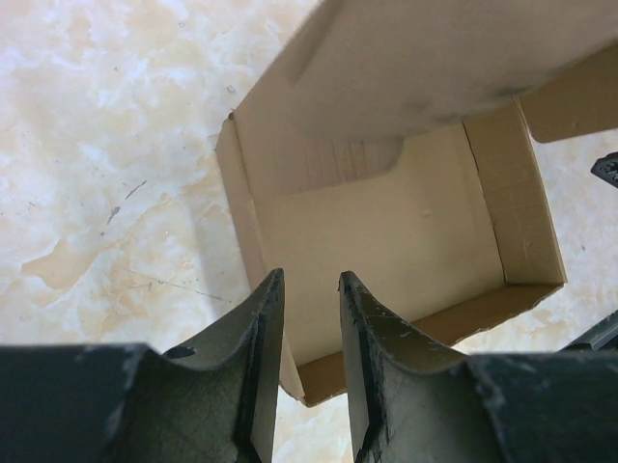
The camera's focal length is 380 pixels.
Report the distance the cardboard at pixel (357, 204) lies ahead of the fingertips along the gripper's heading. Report lengths in mm.
148 millimeters

From the wrist camera, does the cardboard at pixel (357, 204) show up left or right of the gripper?
right

